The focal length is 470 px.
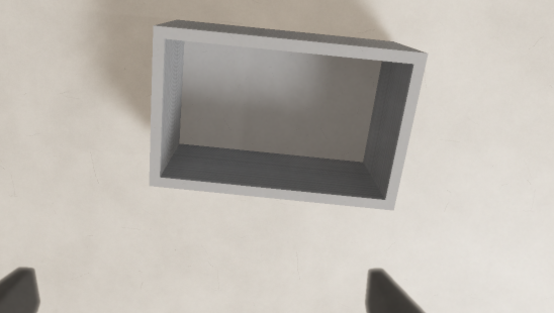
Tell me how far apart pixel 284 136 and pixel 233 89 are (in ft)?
0.167

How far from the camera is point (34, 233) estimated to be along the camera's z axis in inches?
14.52

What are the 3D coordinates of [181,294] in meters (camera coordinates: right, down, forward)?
(-0.081, 0.116, 0.390)

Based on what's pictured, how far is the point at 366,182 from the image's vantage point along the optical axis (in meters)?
0.313

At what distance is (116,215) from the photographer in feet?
1.199

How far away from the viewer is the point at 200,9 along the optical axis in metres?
0.318

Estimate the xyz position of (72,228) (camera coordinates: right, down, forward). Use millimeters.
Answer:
(-165, 58, 368)

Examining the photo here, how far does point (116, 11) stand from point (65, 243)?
0.190m

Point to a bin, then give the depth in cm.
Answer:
(281, 113), 33.9 cm

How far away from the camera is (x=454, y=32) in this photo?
0.328 meters

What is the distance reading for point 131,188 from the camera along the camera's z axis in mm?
358

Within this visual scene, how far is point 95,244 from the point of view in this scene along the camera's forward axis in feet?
1.225

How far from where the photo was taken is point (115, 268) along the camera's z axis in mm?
381
